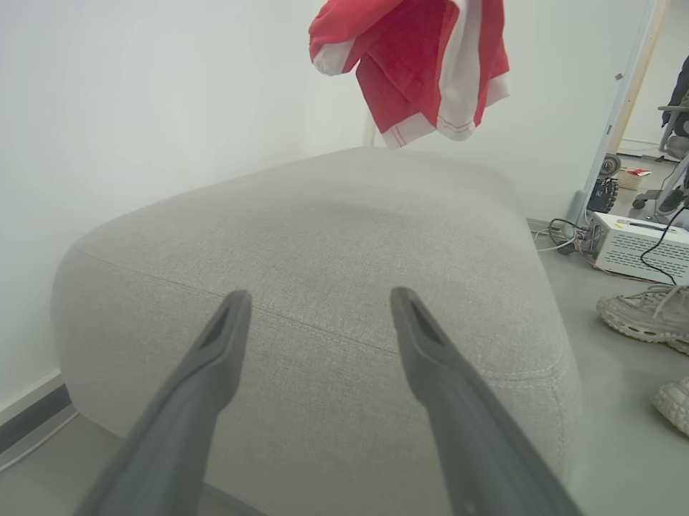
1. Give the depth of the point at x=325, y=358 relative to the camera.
Looks like 0.268 meters.
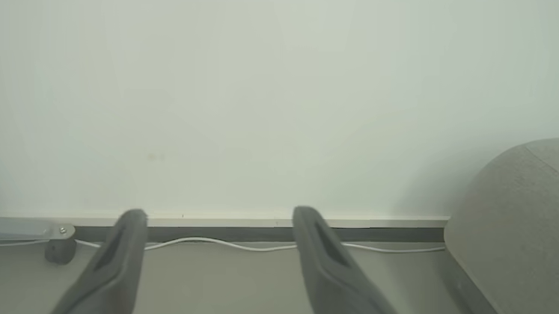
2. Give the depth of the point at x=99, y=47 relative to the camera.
Looks like 0.586 meters.
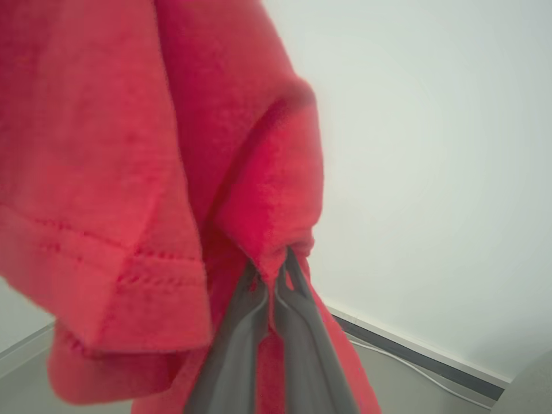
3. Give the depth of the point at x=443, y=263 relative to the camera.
Looks like 0.580 meters.
